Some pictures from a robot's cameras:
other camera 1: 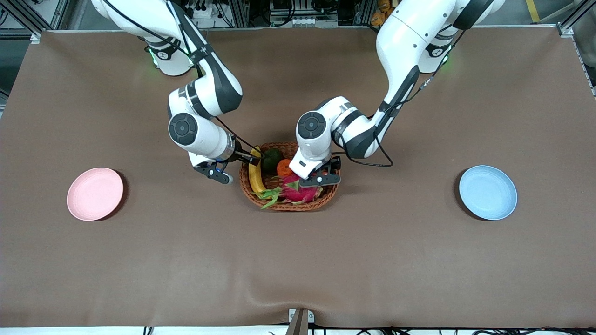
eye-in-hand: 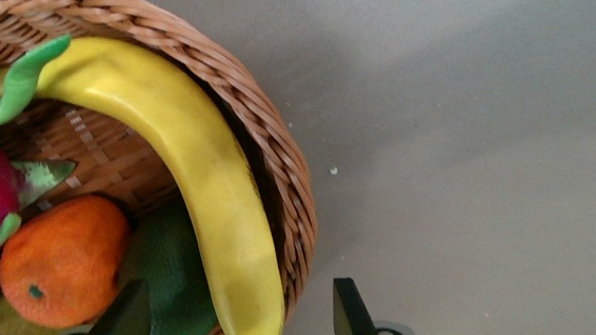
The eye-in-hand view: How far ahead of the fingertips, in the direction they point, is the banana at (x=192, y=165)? roughly 3 cm
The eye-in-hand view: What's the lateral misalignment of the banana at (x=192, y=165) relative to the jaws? 2 cm to the left
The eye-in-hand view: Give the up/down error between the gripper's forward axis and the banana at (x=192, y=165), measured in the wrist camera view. 5 cm up
